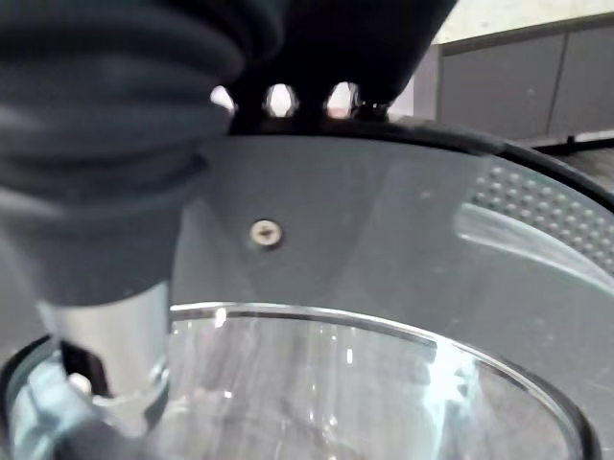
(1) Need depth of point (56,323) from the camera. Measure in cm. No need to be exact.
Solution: 7 cm.
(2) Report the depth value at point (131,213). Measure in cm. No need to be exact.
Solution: 6 cm.
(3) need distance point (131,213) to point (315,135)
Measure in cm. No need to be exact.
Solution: 4 cm.
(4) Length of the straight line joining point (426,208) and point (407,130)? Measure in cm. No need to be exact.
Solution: 2 cm.
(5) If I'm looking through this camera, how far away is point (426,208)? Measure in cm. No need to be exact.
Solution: 8 cm.
